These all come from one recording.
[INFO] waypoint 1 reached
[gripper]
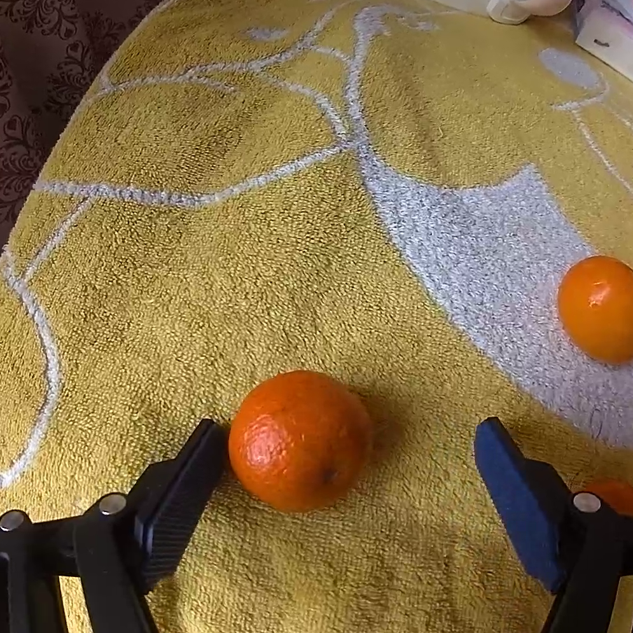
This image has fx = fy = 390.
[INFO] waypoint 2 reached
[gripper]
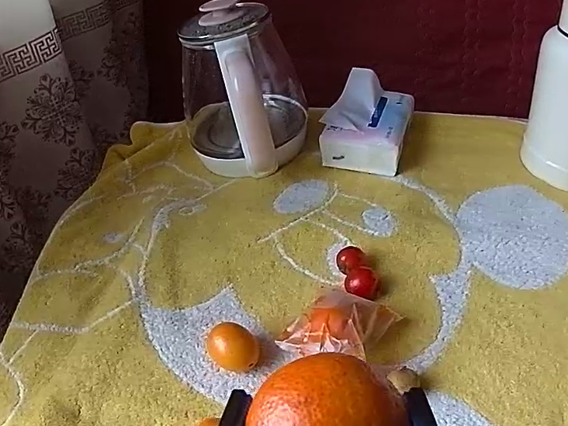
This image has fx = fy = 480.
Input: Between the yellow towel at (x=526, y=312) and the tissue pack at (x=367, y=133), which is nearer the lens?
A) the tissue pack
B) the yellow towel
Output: B
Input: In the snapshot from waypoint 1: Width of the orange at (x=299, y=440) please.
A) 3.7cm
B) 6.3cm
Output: A
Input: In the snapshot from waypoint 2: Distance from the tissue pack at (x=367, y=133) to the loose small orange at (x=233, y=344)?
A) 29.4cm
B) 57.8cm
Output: A
